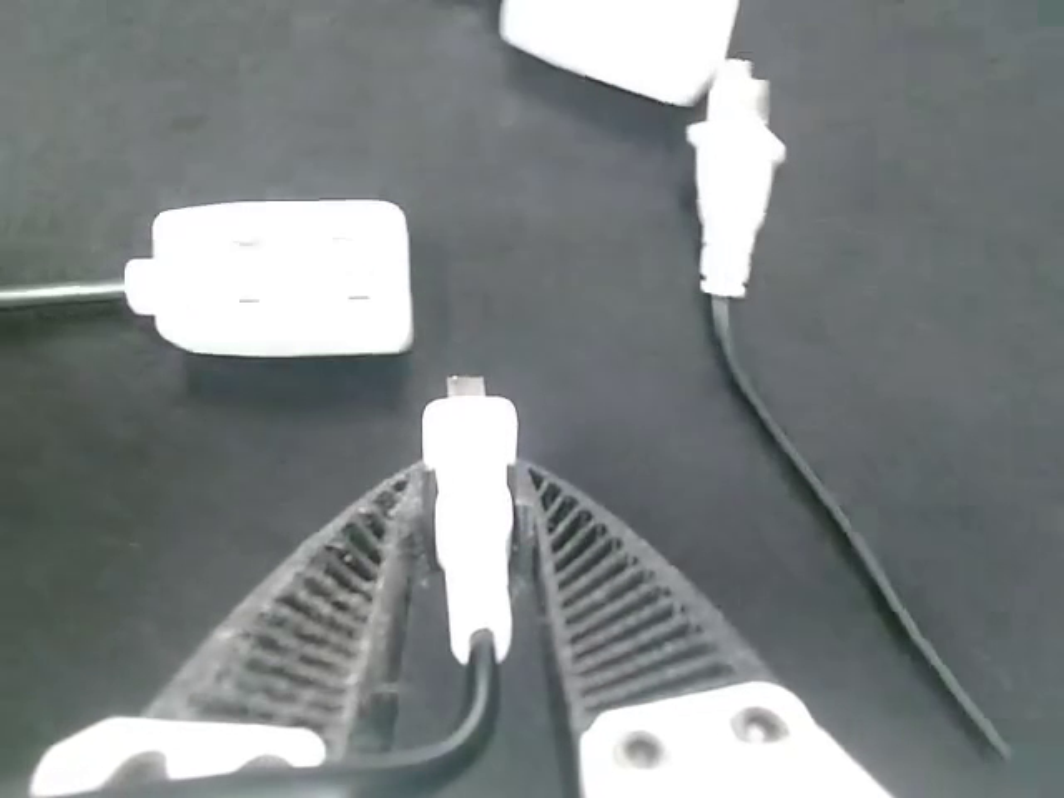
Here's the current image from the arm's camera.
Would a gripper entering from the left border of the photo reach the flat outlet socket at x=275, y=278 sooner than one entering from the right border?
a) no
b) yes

b

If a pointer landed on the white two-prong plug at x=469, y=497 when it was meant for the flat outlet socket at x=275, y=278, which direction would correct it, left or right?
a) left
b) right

a

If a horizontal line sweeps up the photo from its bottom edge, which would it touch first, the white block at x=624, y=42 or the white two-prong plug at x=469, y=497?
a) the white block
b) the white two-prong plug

b

